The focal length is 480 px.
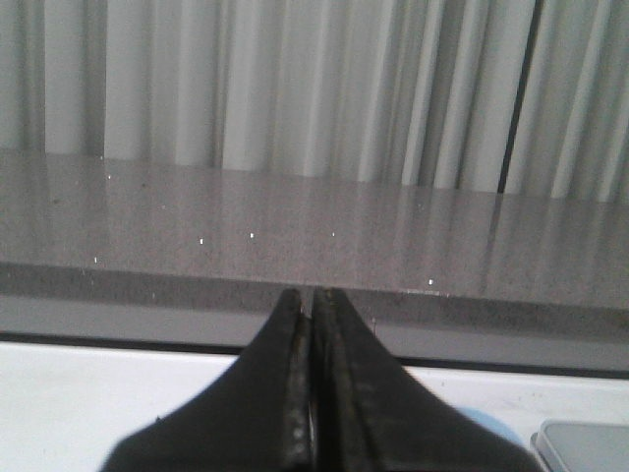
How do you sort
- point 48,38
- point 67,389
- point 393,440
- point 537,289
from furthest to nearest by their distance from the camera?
point 48,38 → point 537,289 → point 67,389 → point 393,440

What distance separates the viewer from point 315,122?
1.108 metres

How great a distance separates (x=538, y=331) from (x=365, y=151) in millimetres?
652

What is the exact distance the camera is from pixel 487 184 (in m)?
1.169

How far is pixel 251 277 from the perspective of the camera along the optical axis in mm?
544

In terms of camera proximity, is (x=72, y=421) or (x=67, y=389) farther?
(x=67, y=389)

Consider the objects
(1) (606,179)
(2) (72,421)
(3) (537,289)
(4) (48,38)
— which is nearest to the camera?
(2) (72,421)

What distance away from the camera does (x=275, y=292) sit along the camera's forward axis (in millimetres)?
546

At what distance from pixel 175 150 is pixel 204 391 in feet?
3.619

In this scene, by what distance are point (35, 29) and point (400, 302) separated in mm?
1013

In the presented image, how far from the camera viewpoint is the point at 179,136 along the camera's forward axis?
109.9cm

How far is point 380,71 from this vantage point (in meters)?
1.077

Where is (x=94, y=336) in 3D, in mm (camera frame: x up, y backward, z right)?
(-142, -561, -255)

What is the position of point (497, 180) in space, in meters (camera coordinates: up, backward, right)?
(0.081, -1.164, 0.439)

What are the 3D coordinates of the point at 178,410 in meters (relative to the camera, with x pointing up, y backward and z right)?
(-0.027, -0.068, -0.019)

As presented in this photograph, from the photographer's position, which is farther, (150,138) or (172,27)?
(150,138)

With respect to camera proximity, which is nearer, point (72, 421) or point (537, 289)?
point (72, 421)

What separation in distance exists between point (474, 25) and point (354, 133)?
0.351 meters

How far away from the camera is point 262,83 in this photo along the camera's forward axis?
108.8cm

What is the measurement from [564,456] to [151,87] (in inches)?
40.40

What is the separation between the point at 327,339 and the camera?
9.8 centimetres

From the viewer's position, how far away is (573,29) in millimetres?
1092

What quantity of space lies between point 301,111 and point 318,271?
0.621m
